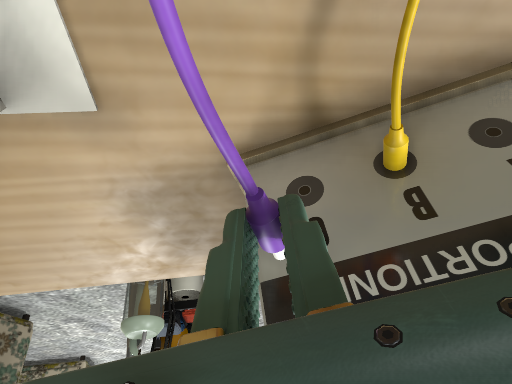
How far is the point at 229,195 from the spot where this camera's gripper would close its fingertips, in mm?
181

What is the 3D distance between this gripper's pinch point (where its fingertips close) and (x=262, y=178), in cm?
11.7

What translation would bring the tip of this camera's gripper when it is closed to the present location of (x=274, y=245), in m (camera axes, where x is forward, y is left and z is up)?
(-0.003, -0.003, -0.012)

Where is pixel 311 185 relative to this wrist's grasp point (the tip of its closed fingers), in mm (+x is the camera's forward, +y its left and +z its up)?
(94, -38, 18)

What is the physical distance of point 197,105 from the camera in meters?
0.10

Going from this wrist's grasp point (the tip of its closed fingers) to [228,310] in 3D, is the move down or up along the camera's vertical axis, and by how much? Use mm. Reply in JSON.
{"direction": "down", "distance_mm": 21}

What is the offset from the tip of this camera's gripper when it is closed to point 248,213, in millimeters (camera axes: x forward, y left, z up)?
(-11, 9, 4)

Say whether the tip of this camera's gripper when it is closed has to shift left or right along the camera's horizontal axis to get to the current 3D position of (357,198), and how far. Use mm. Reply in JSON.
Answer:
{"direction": "right", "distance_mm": 68}

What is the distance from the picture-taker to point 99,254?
381mm

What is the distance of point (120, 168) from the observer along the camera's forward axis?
280mm

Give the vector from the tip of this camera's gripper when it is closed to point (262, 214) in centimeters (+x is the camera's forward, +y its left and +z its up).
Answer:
(-1.6, 0.3, 0.4)

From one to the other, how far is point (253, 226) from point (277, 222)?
0.036 feet

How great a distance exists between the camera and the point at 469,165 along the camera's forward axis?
0.704ft

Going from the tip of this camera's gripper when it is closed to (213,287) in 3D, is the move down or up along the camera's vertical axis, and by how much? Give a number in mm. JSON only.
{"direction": "down", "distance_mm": 17}

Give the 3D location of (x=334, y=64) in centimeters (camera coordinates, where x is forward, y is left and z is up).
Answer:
(23.1, -5.8, 9.4)

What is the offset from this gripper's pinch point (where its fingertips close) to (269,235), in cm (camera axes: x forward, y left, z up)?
(-1.0, -0.1, -0.7)

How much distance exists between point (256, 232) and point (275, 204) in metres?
0.02

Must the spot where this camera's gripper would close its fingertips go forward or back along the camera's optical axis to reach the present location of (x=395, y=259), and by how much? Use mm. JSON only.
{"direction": "forward", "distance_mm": 41}

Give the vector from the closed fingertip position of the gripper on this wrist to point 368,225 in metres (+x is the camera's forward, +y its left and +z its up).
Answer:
(0.060, -0.071, -0.009)

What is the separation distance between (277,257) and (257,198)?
4.8 cm
